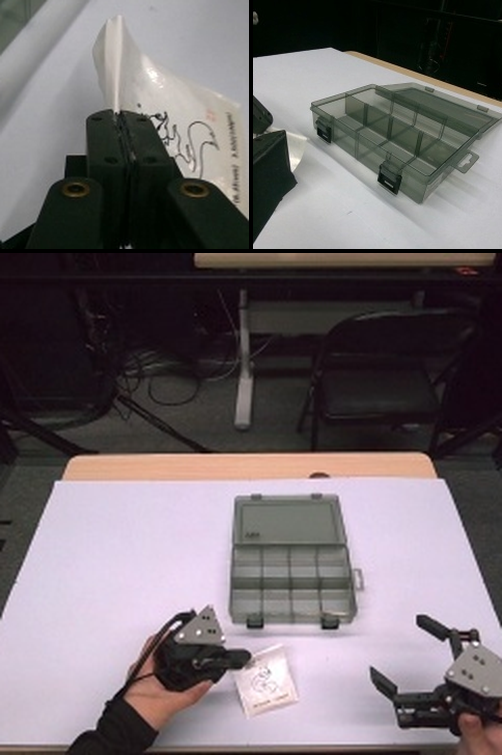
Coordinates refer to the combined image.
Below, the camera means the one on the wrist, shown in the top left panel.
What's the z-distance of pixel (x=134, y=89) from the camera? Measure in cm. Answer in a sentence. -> The distance between the lens and pixel (x=134, y=89) is 13.7cm.
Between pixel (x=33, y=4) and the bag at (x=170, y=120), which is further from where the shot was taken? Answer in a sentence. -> Of the bag at (x=170, y=120) and pixel (x=33, y=4), the more remote from the camera is pixel (x=33, y=4).
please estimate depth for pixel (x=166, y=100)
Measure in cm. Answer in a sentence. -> From where the picture was taken, pixel (x=166, y=100) is about 14.9cm away.
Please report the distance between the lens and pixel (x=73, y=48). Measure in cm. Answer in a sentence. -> Pixel (x=73, y=48) has a depth from the camera of 18.3cm.
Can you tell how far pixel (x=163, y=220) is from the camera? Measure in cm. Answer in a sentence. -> From the lens, pixel (x=163, y=220) is about 7.9cm away.
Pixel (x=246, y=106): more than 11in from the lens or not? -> no
